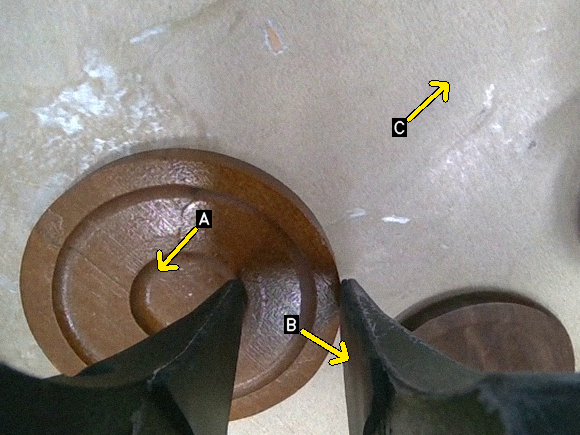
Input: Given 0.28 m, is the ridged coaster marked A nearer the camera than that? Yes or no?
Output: Yes.
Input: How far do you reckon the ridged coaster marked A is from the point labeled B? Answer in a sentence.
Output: As the crow flies, the ridged coaster marked A to the point labeled B is 0.071 m.
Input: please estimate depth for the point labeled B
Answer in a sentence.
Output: The camera is separated from the point labeled B by 0.115 m.
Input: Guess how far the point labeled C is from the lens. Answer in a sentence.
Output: The point labeled C appears at a camera distance of 0.131 m.
